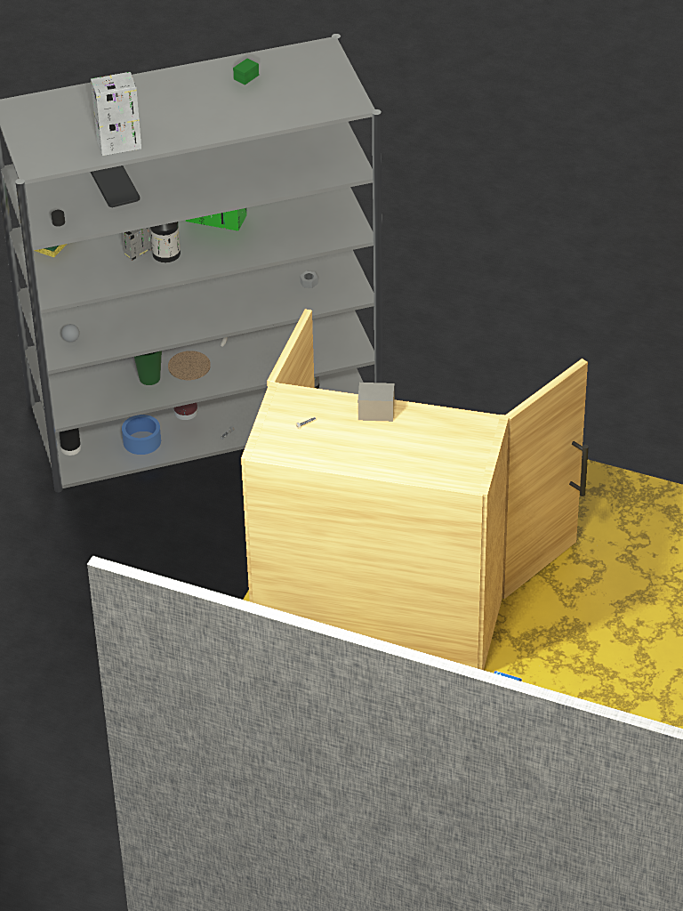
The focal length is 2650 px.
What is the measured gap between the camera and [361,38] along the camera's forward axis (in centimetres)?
786.4

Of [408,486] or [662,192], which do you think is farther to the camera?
[662,192]

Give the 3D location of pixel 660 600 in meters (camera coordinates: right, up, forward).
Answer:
(0.603, -0.275, 5.022)

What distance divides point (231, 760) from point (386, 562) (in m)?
0.49

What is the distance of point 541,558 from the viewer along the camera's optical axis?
5058mm

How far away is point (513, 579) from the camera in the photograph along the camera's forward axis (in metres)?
5.02

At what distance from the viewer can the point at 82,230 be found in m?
6.01

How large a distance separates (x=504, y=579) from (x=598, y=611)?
0.620 feet

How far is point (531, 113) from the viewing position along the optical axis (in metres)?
7.58

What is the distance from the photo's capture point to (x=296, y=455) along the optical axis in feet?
15.25

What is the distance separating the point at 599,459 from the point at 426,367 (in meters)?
0.54

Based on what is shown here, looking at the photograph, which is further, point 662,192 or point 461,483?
point 662,192

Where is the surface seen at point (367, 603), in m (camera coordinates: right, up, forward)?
(0.048, -0.269, 4.820)

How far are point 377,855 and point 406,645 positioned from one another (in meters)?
0.51

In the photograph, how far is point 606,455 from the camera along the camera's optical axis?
6548 millimetres

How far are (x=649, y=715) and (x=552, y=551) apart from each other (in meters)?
0.42

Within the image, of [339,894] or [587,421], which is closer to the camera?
[339,894]

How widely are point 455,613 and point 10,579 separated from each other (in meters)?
1.79

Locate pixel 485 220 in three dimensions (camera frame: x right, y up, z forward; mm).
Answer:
(391, 641, 7230)

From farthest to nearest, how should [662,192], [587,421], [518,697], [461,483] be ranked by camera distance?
[662,192] → [587,421] → [461,483] → [518,697]

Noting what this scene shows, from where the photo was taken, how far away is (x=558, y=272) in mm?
7062

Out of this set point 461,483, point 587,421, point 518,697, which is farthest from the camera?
point 587,421

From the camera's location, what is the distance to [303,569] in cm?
479.8
